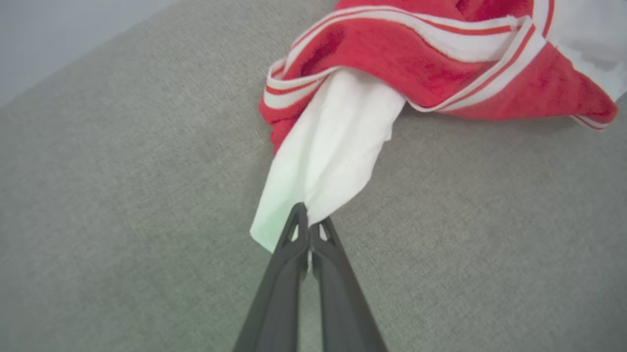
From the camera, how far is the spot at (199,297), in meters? 0.149
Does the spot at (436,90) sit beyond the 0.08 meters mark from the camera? yep
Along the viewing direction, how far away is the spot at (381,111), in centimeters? 12.1
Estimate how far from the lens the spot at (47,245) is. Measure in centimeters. 16.2
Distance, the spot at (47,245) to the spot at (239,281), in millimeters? 144
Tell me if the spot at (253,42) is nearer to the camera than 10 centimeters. nope
